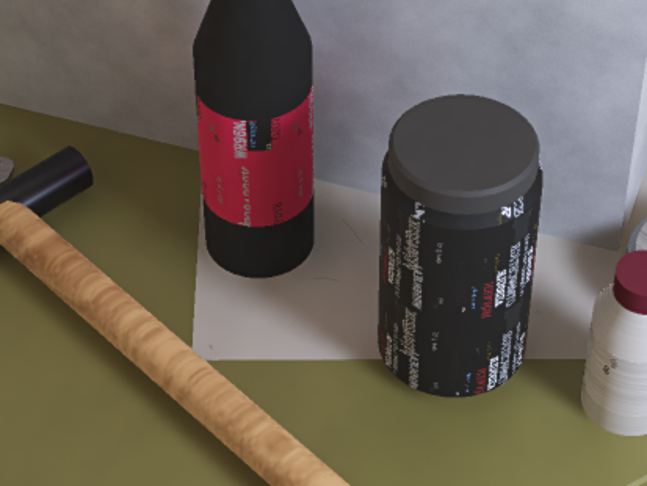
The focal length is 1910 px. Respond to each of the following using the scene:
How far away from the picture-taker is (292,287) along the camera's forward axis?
103.0 centimetres

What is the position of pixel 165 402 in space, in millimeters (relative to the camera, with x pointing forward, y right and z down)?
(976, -81, 81)

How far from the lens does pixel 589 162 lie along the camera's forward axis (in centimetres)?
100.9

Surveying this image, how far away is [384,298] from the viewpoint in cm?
95.3

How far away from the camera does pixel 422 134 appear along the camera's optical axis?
0.898 m

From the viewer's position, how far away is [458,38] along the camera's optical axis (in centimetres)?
98.0

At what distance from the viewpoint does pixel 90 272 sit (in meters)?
1.004

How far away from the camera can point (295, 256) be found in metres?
1.033

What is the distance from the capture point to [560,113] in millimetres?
992

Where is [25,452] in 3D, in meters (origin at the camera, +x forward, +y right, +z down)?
(0.954, -0.149, 0.105)
